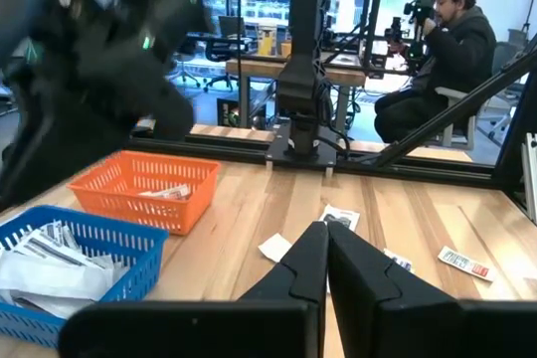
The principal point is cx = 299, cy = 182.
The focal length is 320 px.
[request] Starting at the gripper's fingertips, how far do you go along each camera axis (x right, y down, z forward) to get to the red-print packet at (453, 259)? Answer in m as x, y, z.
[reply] [0.175, 0.073, 0.273]
